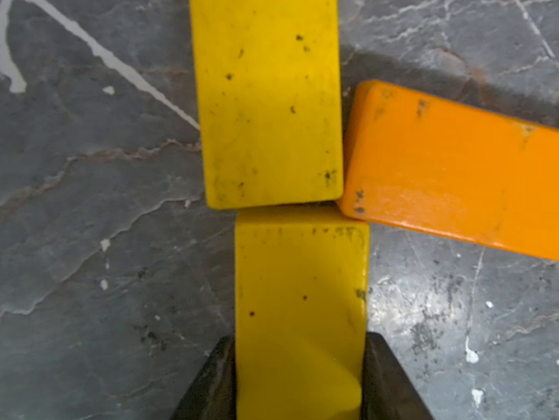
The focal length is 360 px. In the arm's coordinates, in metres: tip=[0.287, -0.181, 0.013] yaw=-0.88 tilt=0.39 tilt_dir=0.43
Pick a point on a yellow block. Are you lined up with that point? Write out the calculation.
Yellow block: at (298, 297)
Where the gripper would land: (299, 363)
Error right in the picture ≈ -0.002 m
Error up in the picture ≈ 0.023 m
Picture right, in the arm's axes = (cos(yaw), sin(yaw)) = (cos(-0.88), sin(-0.88)) = (0.637, -0.771)
Picture up, in the arm's axes = (-sin(yaw), cos(yaw)) = (0.771, 0.637)
Move = error right · picture right + error up · picture up = -0.002 · (0.637, -0.771) + 0.023 · (0.771, 0.637) = (0.016, 0.016) m
New position = tip + move = (0.287, -0.181) + (0.016, 0.016) = (0.303, -0.165) m
Distance to move = √(0.016² + 0.016²) = 0.023 m
Lined up (within 0.02 m)? 0.023 ≥ 0.02, so no
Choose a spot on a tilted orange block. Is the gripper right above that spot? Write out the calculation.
Tilted orange block: at (522, 185)
Where the gripper would land: (299, 363)
Error right in the picture ≈ 0.049 m
Error up in the picture ≈ 0.045 m
Picture right, in the arm's axes = (cos(yaw), sin(yaw)) = (cos(-0.88), sin(-0.88)) = (0.637, -0.771)
Picture up, in the arm's axes = (-sin(yaw), cos(yaw)) = (0.771, 0.637)
Move = error right · picture right + error up · picture up = 0.049 · (0.637, -0.771) + 0.045 · (0.771, 0.637) = (0.066, -0.009) m
New position = tip + move = (0.287, -0.181) + (0.066, -0.009) = (0.353, -0.190) m
Distance to move = √(0.066² + (-0.009)²) = 0.067 m
Lined up (within 0.02 m)? 0.067 ≥ 0.02, so no
